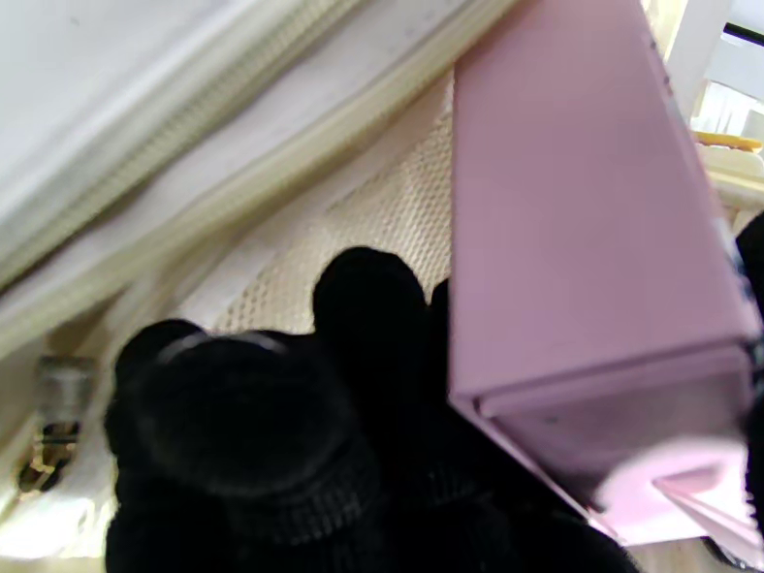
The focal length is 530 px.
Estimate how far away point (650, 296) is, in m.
0.069
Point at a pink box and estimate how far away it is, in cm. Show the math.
Pixel: (607, 333)
Edges: (453, 280), (746, 281)
Size in pixels = √((746 − 453)² + (281 − 280)²) = 293 px
True size ≈ 3.9 cm
Depth = focal length × true size / size in pixels = 530 × 3.9 / 293 = 7.1 cm
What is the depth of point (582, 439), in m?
0.077
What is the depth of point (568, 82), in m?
0.093
